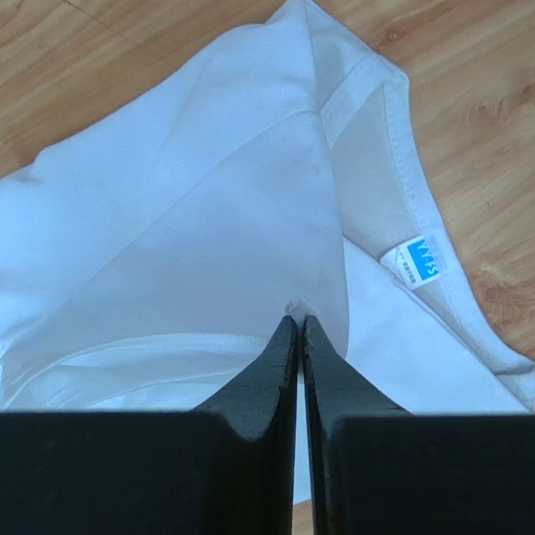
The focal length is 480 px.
I'm curious how wide the light-blue neck label is.
Answer: 2.3 cm
